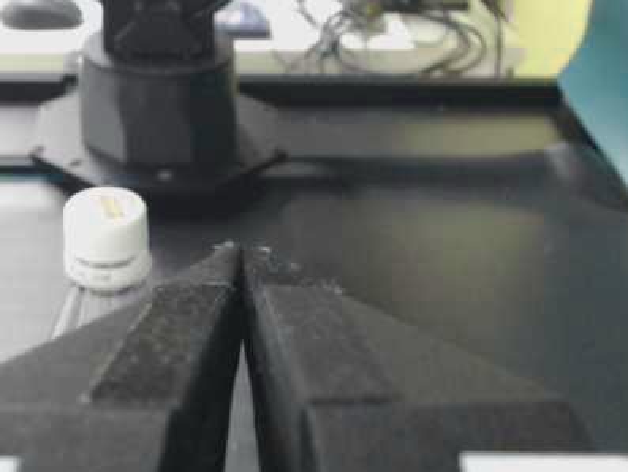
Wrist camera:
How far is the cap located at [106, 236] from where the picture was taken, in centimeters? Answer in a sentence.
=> Seen from the camera, the cap located at [106, 236] lies at a depth of 36.8 centimeters.
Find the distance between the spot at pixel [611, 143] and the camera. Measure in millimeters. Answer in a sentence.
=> From the viewpoint of this photo, the spot at pixel [611, 143] is 926 millimeters away.
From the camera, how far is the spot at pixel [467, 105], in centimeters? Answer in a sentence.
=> From the viewpoint of this photo, the spot at pixel [467, 105] is 102.4 centimeters away.
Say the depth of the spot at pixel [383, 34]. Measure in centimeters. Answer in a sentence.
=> In camera coordinates, the spot at pixel [383, 34] has a depth of 131.3 centimeters.
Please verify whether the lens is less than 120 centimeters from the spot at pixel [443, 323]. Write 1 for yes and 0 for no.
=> 1
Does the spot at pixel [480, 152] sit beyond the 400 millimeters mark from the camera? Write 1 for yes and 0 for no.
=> 1
